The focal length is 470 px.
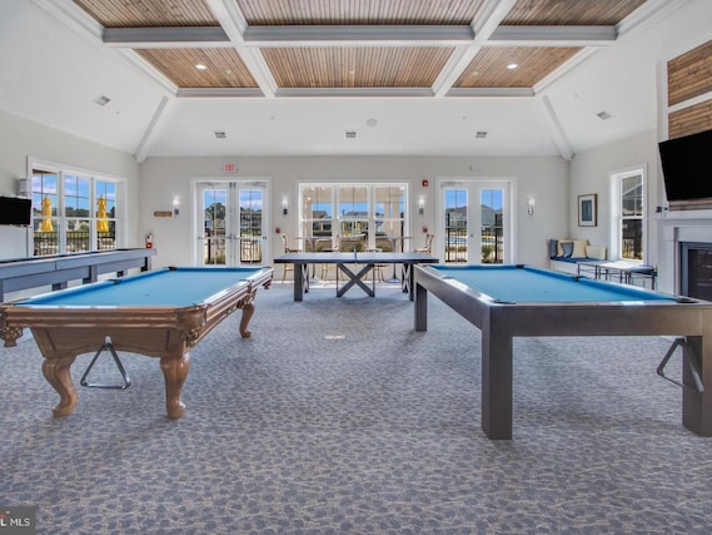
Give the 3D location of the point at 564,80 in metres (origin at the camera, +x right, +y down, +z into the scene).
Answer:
(3.35, -2.99, 7.62)

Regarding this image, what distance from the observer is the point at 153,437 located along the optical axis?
2.54m

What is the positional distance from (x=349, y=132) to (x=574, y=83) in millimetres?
4052

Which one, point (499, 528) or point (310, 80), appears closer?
point (499, 528)

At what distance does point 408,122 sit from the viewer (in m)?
9.19

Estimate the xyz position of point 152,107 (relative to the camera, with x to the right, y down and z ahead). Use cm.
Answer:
(-364, -286, 838)

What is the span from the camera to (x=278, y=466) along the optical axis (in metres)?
2.23

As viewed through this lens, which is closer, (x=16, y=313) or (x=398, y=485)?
(x=398, y=485)

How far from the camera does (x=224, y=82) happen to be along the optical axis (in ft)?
26.0

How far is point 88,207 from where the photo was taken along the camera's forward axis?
8329mm

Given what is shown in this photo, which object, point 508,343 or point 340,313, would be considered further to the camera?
point 340,313

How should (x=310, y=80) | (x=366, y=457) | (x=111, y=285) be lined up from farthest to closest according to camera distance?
(x=310, y=80) → (x=111, y=285) → (x=366, y=457)

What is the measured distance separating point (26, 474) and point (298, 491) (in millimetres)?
1265

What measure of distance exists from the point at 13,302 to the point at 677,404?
4.12 meters

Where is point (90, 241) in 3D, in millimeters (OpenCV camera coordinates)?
(-4760, -472, 8399)

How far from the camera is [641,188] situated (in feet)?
26.3

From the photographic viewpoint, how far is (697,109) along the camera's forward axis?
15.9 feet

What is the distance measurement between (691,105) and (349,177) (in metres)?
6.37

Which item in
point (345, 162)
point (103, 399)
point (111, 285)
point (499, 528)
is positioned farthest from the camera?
point (345, 162)

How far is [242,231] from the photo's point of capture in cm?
1044

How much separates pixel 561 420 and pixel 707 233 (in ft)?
10.4

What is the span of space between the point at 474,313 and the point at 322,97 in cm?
652

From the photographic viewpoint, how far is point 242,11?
5418 millimetres
